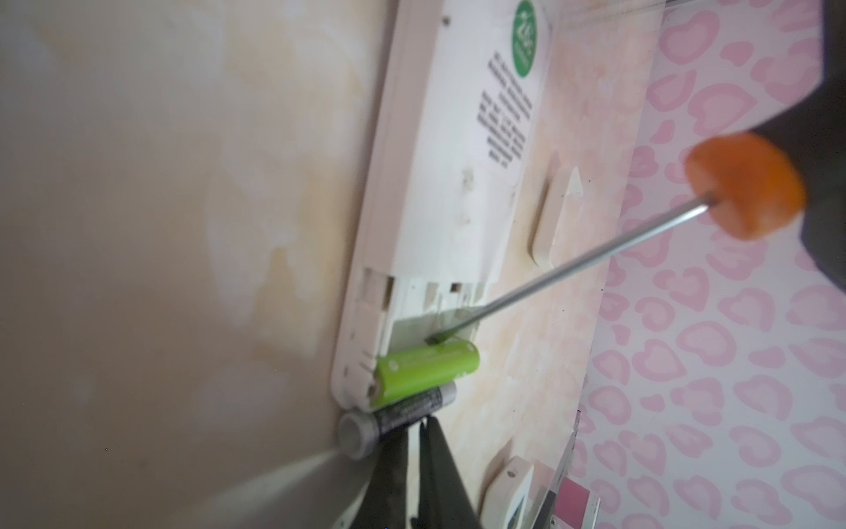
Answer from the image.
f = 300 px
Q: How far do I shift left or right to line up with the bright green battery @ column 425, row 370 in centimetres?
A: right: 0.4 cm
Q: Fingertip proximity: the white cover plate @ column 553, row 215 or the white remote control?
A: the white remote control
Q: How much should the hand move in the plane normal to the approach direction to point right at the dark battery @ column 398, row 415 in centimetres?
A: left: 0.3 cm and up: 2.0 cm
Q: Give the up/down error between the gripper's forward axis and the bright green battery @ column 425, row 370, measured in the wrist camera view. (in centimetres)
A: up: 3.1 cm
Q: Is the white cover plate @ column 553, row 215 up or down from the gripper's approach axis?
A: up
